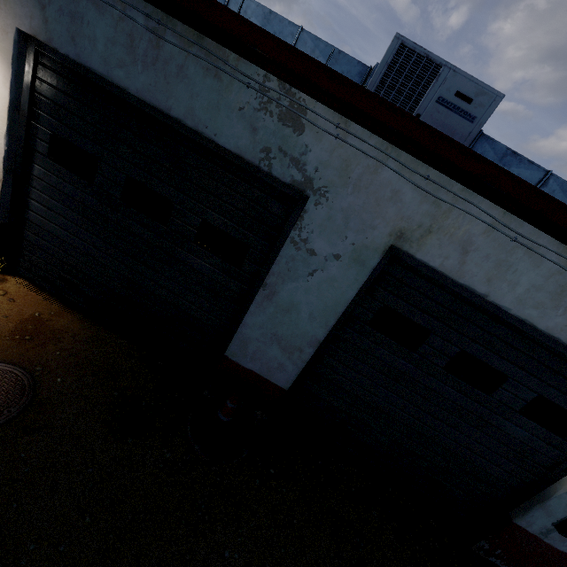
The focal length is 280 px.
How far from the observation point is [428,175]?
2.72 m

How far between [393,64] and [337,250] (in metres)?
2.27

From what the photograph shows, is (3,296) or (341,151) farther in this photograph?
(3,296)

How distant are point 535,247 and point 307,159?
7.86 ft

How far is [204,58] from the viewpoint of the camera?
276 cm

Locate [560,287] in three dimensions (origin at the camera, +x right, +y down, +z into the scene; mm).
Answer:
(2775, 40, 2842)

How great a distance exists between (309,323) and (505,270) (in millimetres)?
2130

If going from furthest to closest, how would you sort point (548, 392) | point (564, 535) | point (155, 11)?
point (564, 535)
point (548, 392)
point (155, 11)

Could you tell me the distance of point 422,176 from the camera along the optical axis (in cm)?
274

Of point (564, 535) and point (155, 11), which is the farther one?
point (564, 535)

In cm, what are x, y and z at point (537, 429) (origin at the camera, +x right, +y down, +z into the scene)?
(320, 184, 357)

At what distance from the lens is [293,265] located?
3303mm

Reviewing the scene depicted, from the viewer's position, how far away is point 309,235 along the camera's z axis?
3.15 m

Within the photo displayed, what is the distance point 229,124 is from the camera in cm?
293

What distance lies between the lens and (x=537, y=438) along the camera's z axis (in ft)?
11.9

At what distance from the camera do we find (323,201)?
3006 millimetres

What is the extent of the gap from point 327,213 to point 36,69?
148 inches

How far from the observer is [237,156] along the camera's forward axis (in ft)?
10.3

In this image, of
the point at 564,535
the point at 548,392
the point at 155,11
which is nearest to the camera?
the point at 155,11

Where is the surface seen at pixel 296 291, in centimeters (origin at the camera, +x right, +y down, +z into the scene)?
(15, 10, 341)

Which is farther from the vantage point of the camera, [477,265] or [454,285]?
[454,285]

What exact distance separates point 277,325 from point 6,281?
4.15 meters

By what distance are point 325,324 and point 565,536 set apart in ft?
13.9
